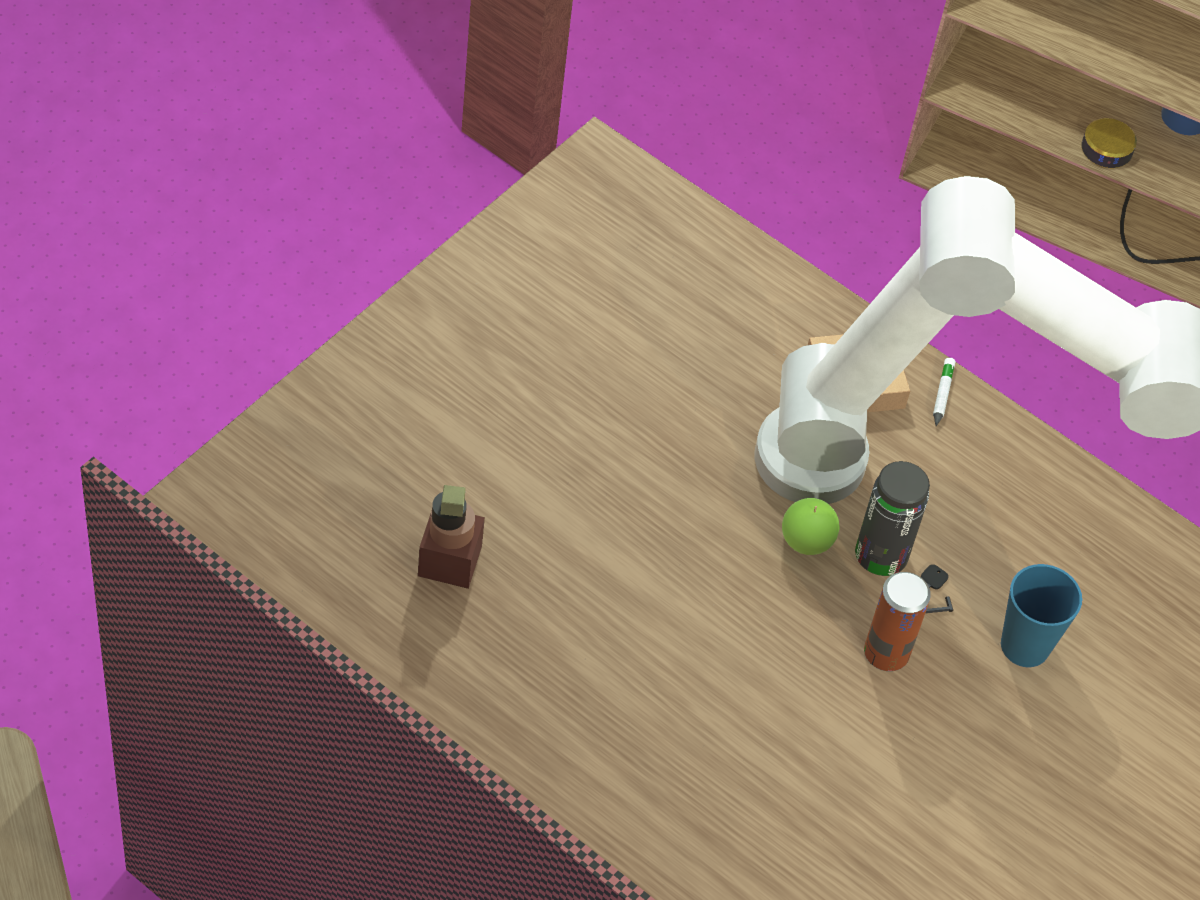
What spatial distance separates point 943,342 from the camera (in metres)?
4.50

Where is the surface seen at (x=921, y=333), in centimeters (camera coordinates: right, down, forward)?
(35.1, -12.7, 300.6)

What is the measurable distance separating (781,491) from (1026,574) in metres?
0.32

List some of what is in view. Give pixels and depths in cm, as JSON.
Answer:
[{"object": "can", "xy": [897, 621], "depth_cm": 302.9}, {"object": "marker", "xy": [943, 390], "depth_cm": 334.3}]

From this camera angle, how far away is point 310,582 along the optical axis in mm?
3120

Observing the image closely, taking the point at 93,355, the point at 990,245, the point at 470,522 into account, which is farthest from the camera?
the point at 93,355

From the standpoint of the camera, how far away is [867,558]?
3173mm

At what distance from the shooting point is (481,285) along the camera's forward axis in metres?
3.39

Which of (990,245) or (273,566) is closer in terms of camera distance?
(990,245)

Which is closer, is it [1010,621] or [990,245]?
[990,245]

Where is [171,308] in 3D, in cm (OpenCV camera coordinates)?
(-68.5, -22.6, 439.6)

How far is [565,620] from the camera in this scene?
3.12 m

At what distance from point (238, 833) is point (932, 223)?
46.86 inches

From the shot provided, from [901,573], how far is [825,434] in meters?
0.20

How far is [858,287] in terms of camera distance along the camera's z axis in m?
4.55

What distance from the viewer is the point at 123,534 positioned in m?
3.07

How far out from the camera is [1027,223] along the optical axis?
183.22 inches

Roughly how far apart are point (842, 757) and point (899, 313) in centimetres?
49.6
